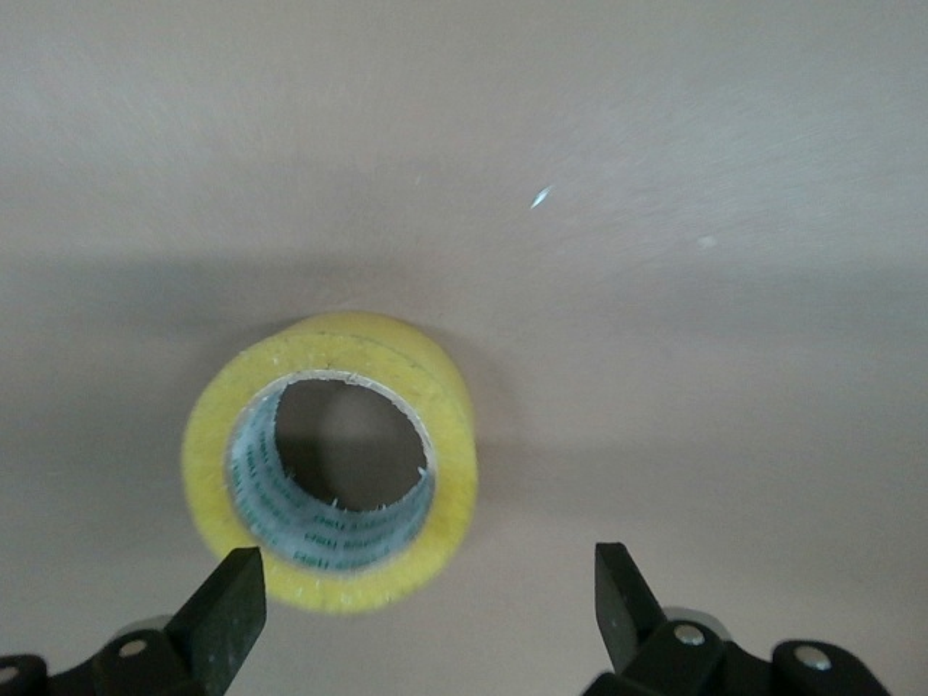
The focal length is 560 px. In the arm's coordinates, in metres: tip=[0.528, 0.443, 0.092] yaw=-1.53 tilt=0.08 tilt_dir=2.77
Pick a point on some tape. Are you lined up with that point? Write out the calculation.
Tape: at (447, 434)
Spot straight below the gripper: (437, 514)
Gap right in the image: about 0.004 m
Gap up in the image: about 0.029 m
Image right, in the arm's axes = (cos(yaw), sin(yaw)) = (cos(-1.53), sin(-1.53)) = (0.041, -0.999)
Image up, in the arm's axes = (-sin(yaw), cos(yaw)) = (0.999, 0.041)
Move = gap right * image right + gap up * image up = 0.004 * (0.041, -0.999) + 0.029 * (0.999, 0.041) = (0.029, -0.003) m
Target = tip + move = (0.528, 0.443) + (0.029, -0.003) = (0.557, 0.440) m
Length of the move = sqrt(0.029^2 + (-0.003)^2) = 0.029 m
Lined up (within 0.02 m)? 0.029 >= 0.02, so no
